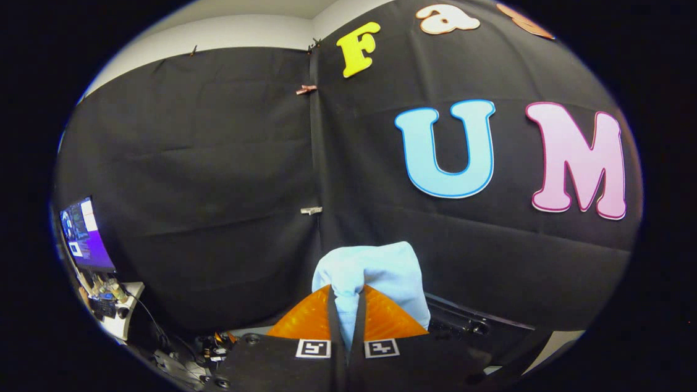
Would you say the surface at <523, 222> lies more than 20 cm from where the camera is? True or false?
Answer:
True.
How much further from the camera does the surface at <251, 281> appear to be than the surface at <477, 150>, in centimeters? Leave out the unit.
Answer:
34.7
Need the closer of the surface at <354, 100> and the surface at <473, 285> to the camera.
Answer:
surface at <473, 285>
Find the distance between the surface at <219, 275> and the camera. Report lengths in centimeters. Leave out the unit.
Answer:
73.5
